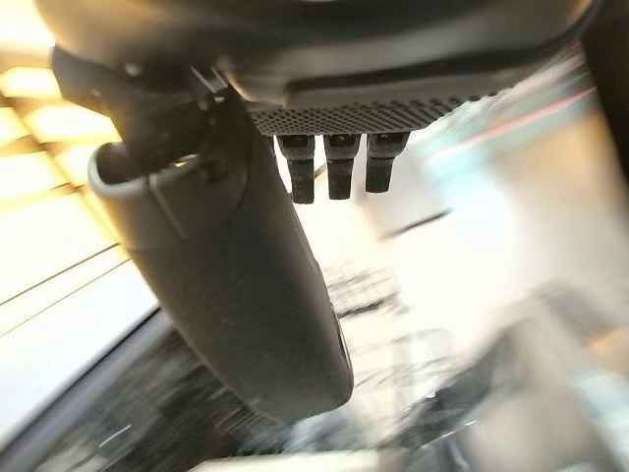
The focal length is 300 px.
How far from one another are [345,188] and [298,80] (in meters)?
0.142

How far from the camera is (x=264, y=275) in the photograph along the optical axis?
0.199 feet

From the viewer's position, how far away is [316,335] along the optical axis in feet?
0.252

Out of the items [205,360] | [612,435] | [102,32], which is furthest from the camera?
[612,435]

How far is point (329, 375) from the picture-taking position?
85 millimetres

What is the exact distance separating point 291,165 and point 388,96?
3.98 inches

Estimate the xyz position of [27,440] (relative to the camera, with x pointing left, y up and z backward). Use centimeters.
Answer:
(19.5, -13.3, -19.6)

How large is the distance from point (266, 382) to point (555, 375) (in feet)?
1.469

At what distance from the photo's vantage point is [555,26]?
0.141ft

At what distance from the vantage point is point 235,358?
7.1 cm

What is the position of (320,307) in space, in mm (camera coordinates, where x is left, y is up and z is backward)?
(-2, -16, -77)

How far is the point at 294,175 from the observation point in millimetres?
158

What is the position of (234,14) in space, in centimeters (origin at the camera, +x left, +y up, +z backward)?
(1.1, 3.1, -4.0)

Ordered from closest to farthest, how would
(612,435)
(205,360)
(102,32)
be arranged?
(102,32)
(205,360)
(612,435)

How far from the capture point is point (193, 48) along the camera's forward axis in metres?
0.041

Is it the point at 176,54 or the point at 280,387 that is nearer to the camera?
the point at 176,54

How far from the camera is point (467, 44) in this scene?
4.4cm

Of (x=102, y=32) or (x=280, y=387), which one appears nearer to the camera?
(x=102, y=32)

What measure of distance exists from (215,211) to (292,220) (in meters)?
0.020

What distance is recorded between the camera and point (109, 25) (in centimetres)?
3.7
